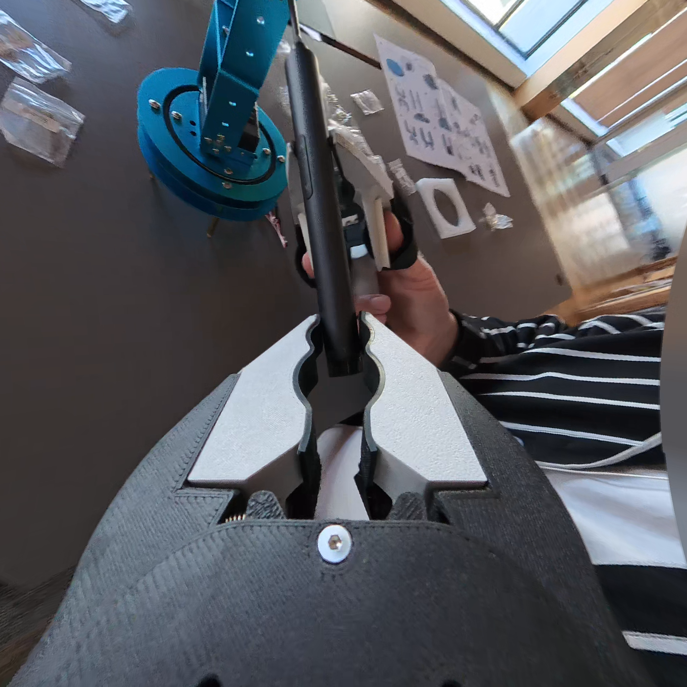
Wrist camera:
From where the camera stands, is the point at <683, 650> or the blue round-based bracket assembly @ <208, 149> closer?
point at <683, 650>
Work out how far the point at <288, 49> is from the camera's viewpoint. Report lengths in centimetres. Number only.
42.0
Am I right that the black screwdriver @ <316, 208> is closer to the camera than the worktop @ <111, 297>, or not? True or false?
true
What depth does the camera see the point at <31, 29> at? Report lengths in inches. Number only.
9.8
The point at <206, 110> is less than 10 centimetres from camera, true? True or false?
false
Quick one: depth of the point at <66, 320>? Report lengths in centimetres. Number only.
21.7
